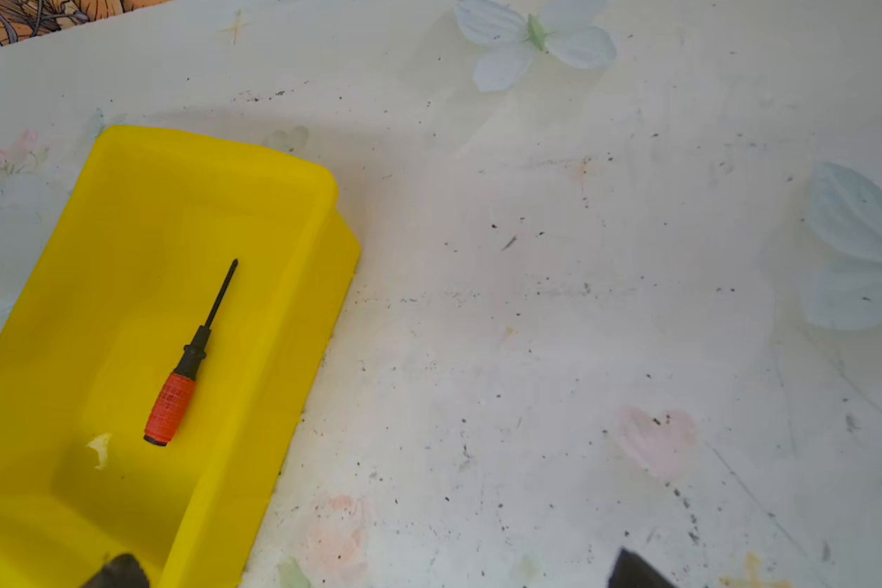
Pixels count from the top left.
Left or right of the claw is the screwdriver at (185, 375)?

Hmm, left.

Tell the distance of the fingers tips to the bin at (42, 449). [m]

roughly 0.310 meters

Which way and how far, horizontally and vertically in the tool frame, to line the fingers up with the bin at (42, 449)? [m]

It's 0.217 meters left and 0.132 meters down.

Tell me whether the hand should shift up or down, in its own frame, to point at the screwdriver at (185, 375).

The gripper should go down.

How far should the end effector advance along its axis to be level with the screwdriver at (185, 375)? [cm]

Roughly 19.3 centimeters ahead of the tips.

